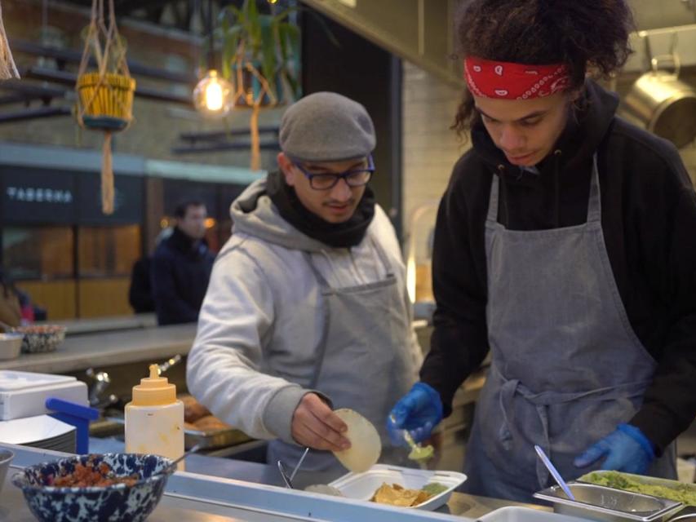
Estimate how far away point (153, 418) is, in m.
1.527
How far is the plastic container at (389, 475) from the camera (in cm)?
187.5
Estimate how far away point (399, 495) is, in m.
1.702
